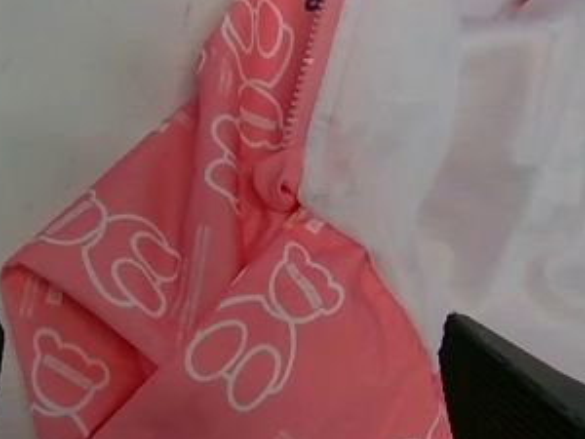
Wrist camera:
Prompt: Camera distance of the point at <65, 12>?
Response: 31.1cm

Prompt: Answer this for the image: the point at <233, 57> closer to the camera than the point at <433, 240>? True or false?
Response: true

Prompt: I'd like the distance from the camera to the point at <506, 199>.
Response: 37.0cm

Prompt: Looking at this photo, what's the depth of the point at <334, 192>?
Response: 29.7cm

Prompt: Give the 3D distance separating the point at <233, 57> and the point at <433, 240>.
Response: 13.7cm

Prompt: From the camera, how far is the point at <116, 240>?
Response: 27.9cm

Prompt: depth of the point at <43, 26>
Response: 30.6cm

